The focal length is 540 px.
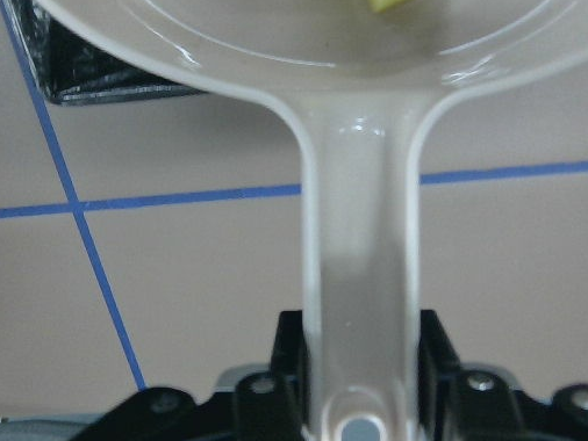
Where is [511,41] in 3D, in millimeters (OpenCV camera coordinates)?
(70, -58, 171)

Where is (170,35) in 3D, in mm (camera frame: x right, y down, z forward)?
(-40, -60, 175)

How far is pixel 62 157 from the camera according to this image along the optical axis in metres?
0.466

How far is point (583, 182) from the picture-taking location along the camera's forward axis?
0.430 meters

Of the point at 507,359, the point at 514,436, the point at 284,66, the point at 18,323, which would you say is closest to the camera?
the point at 514,436

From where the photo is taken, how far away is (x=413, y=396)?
13.9 centimetres

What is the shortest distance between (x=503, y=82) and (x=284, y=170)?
0.309m

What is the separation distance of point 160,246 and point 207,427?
40.7 cm

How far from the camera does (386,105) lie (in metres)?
0.144

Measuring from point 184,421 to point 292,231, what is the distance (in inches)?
14.74

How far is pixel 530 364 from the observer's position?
506 mm

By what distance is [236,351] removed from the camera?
21.04 inches

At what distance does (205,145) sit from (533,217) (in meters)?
0.282

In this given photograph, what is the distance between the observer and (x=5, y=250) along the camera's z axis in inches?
20.34

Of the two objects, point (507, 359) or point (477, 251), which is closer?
point (477, 251)

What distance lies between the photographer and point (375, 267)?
142 millimetres

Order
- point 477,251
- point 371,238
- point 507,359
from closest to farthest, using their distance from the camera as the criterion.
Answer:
point 371,238 < point 477,251 < point 507,359

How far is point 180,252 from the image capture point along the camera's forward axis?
1.627ft

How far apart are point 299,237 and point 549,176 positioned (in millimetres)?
213

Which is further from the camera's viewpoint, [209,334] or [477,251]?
[209,334]

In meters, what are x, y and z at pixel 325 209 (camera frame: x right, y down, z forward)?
(0.009, -0.003, 0.143)

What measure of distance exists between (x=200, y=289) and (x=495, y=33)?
0.389 metres

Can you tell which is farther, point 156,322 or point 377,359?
point 156,322
